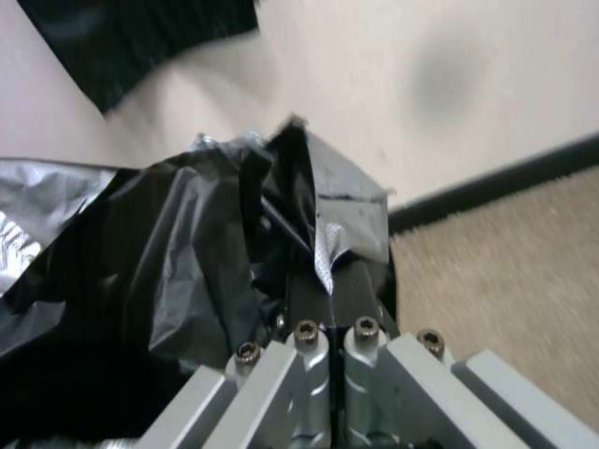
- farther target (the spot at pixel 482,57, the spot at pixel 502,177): spot at pixel 502,177
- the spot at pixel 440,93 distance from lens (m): 0.47
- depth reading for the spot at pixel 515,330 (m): 0.43
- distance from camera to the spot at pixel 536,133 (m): 0.51
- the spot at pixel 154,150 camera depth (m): 0.50
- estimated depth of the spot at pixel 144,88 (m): 0.45
